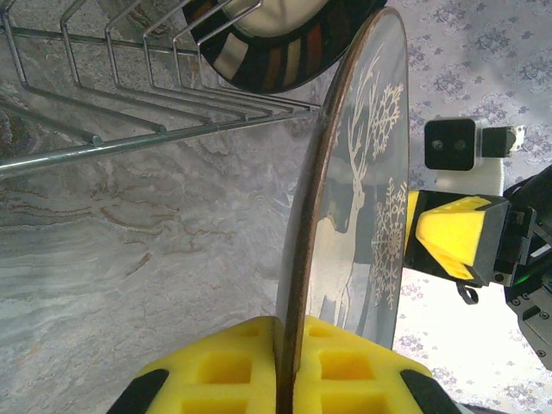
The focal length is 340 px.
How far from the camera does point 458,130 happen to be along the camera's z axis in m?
0.262

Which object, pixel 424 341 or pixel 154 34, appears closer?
pixel 154 34

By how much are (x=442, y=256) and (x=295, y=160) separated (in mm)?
261

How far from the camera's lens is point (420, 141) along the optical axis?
2.102 feet

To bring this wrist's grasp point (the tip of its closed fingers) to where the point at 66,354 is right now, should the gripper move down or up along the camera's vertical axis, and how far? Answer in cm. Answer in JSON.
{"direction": "down", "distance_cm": 5.4}

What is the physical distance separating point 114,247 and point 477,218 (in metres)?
0.232

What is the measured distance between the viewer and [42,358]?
19.0 centimetres

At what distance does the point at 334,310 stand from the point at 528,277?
0.254 m

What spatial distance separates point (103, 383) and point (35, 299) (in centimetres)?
7.6

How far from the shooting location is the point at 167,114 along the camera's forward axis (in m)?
0.261

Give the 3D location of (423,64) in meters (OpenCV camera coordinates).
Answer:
(0.263, -0.262, 0.614)

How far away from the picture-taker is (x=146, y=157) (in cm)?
24.6

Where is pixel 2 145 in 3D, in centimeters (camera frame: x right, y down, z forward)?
(-14.2, -3.2, 17.0)

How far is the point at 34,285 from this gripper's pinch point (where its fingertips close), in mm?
165

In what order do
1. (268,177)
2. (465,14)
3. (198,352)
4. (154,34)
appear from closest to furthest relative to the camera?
1. (198,352)
2. (154,34)
3. (268,177)
4. (465,14)

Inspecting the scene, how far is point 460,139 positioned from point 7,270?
308mm

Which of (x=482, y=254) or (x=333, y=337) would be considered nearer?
(x=333, y=337)

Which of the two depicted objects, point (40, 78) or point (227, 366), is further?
point (40, 78)

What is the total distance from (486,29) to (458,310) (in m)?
0.507

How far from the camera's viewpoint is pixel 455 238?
20.4 cm

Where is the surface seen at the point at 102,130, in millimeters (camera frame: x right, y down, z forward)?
(-115, -49, 216)

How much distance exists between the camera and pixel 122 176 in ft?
0.752

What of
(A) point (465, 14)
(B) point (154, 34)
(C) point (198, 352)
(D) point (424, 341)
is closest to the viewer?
(C) point (198, 352)

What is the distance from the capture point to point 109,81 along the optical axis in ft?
0.720

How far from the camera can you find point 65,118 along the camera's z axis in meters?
0.197

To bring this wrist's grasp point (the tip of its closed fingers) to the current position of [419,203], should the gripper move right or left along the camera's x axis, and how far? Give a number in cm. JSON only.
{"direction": "right", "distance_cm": 11.0}

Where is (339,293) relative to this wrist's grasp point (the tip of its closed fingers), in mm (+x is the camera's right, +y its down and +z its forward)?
(22, 0, 43)
